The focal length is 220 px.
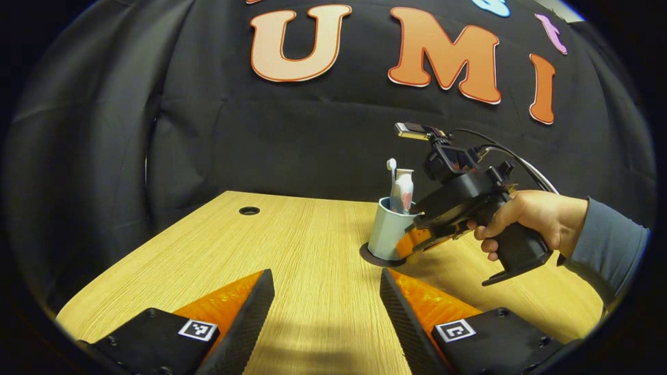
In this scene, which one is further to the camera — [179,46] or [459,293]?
[179,46]

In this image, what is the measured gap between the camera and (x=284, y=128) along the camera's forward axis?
593 mm

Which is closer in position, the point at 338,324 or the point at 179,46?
the point at 338,324

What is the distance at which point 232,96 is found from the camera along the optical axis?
564 millimetres

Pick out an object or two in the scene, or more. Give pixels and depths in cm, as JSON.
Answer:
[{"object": "dark round coaster", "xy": [369, 256], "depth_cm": 40.3}]

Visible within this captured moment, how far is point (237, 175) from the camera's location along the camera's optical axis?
65.8 cm

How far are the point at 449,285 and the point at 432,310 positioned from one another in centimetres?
29.7

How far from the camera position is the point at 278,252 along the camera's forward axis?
0.389 m

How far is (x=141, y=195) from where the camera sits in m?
0.442

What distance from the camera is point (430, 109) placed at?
0.550 metres

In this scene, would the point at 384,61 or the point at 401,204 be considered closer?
the point at 401,204

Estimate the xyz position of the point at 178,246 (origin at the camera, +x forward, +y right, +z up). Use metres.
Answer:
(0.349, -0.313, -0.136)

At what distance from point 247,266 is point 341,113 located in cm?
48.1

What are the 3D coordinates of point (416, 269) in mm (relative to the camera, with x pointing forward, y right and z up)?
(365, 156, -176)

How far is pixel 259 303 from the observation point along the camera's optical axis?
0.111 meters

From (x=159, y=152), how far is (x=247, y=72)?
1.206ft

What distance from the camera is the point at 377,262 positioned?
0.385 metres

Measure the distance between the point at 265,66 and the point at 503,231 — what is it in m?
0.684
